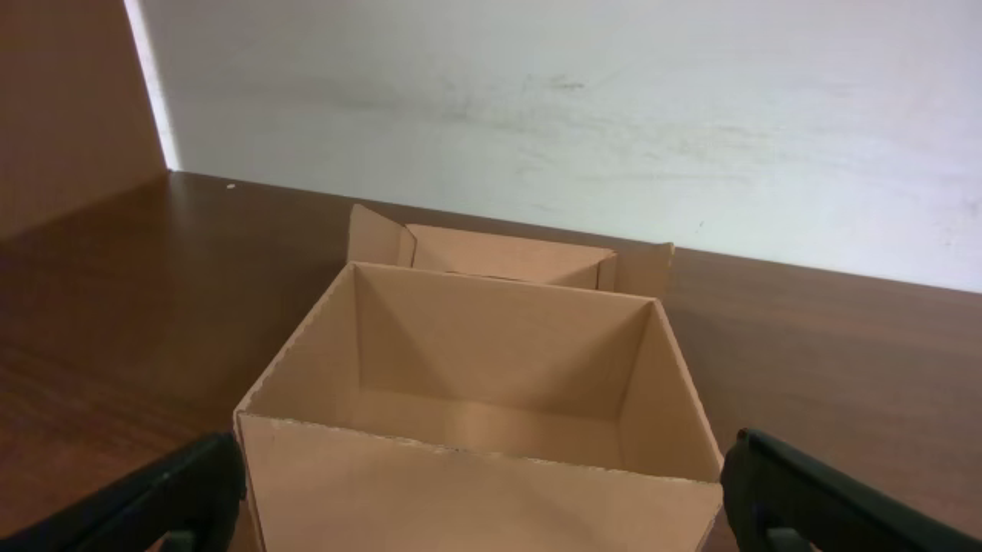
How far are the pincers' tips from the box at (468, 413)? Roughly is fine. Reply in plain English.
My estimate: 10 inches.
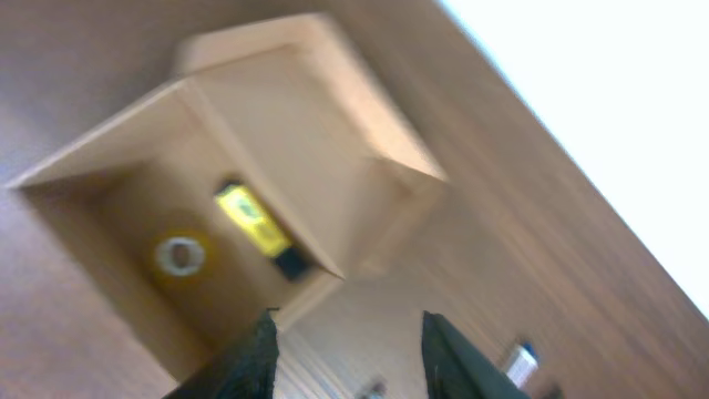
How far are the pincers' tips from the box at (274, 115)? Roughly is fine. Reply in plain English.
My estimate: 10 inches.
